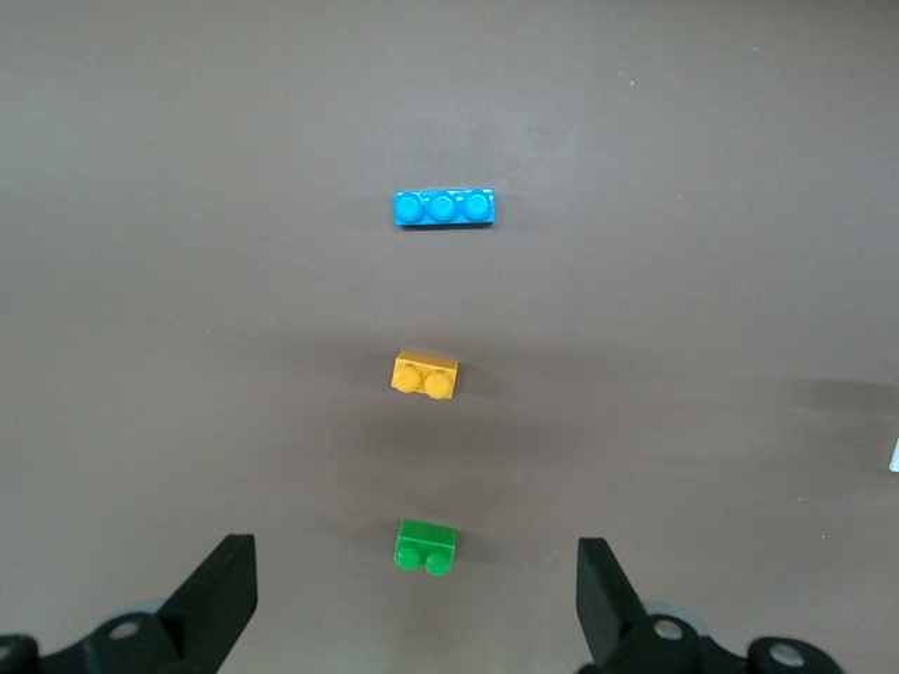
[INFO] fingertip distance (the green brick at pixel (426, 544)) (centimetres): 44.5
[INFO] forward reach from the gripper tips to the blue three-stud brick at pixel (426, 207) (centimetres): 35.4
[INFO] the yellow block at pixel (419, 372) sideways distance from gripper (centimetres): 2.5 to the left
[INFO] wrist frame vert delta from the gripper axis to the blue three-stud brick at pixel (426, 207) (centimetres): 15.7 up
[INFO] the yellow block at pixel (419, 372) distance along gripper axis (centimetres): 38.0
